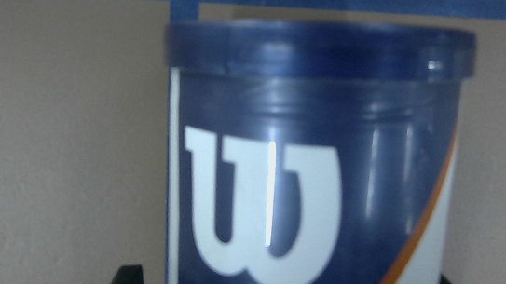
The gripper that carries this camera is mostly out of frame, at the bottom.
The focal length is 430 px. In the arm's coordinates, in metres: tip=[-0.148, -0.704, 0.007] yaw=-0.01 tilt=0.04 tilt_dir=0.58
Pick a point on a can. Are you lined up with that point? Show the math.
Can: pixel (313, 200)
Spot straight below the gripper: (272, 272)
Error right in the picture ≈ 0.009 m
Error up in the picture ≈ 0.036 m
Picture right, in the arm's axes = (cos(yaw), sin(yaw)) = (cos(-0.01), sin(-0.01)) = (1.000, -0.010)
Picture up, in the arm's axes = (-sin(yaw), cos(yaw)) = (0.010, 1.000)
Move = error right × picture right + error up × picture up = 0.009 × (1.000, -0.010) + 0.036 × (0.010, 1.000) = (0.009, 0.036) m
Goal = tip + move = (-0.148, -0.704) + (0.009, 0.036) = (-0.139, -0.668) m
Length of the move = √(0.009² + 0.036²) = 0.037 m
Lined up (within 0.02 m)? 0.037 ≥ 0.02, so no
